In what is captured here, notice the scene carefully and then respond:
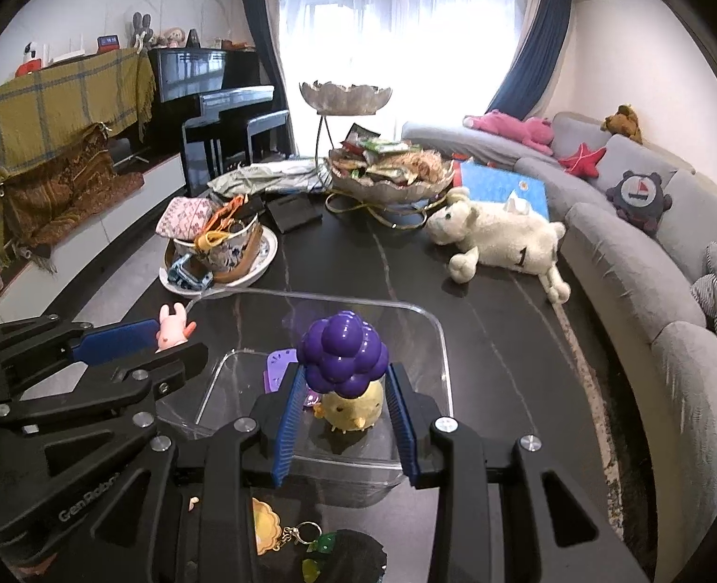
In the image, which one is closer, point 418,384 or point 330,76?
point 418,384

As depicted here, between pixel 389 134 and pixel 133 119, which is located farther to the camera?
pixel 389 134

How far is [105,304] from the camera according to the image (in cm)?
89.6

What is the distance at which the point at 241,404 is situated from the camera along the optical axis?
0.873 ft

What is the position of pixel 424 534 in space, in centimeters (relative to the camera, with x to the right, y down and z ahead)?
(6.1, 20.9, 17.7)

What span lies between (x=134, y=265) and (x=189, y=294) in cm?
116.1

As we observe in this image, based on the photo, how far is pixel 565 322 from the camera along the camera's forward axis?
95.1 centimetres

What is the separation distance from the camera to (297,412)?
0.095 metres

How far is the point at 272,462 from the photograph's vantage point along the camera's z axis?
2.57 inches

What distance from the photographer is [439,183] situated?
51.5 centimetres

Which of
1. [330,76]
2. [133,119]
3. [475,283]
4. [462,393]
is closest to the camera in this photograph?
[462,393]

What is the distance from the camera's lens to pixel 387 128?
2.314 m

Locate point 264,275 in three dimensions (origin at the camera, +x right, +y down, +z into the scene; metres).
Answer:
(-0.147, -0.025, 0.432)

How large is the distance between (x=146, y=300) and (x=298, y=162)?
2.081 ft

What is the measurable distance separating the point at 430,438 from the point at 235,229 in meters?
0.414

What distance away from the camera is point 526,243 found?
0.446m

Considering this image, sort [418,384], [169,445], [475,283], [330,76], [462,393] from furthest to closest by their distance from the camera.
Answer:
[330,76] → [475,283] → [462,393] → [418,384] → [169,445]

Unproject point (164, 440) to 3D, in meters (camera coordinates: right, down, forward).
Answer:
(-0.055, 0.043, 0.060)

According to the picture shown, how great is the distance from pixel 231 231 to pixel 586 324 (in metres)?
1.286

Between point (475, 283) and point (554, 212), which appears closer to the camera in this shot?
point (475, 283)

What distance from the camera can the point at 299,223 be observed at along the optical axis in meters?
0.549

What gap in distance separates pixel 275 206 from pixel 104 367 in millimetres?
503

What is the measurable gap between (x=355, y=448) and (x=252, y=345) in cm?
16.7
